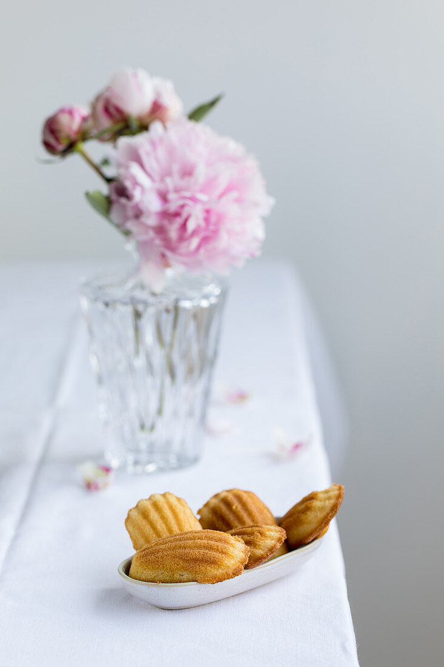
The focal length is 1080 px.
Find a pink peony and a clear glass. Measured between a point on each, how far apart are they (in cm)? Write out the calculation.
Pink peony: at (189, 199), depth ≈ 74.3 cm
Clear glass: at (152, 365), depth ≈ 85.1 cm
Difference in the image plane ≈ 12.1 cm
Depth difference = 85.1 - 74.3 = 10.8 cm
Straight-line distance = sqrt(difference in the image plane^2 + depth difference^2) = sqrt(12.1^2 + 10.8^2) = 16.2 cm
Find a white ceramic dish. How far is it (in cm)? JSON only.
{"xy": [214, 589], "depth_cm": 63.2}
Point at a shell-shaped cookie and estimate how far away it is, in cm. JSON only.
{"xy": [191, 558], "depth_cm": 62.6}
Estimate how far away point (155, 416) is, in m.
0.858
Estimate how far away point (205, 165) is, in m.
0.748
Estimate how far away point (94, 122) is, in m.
0.789
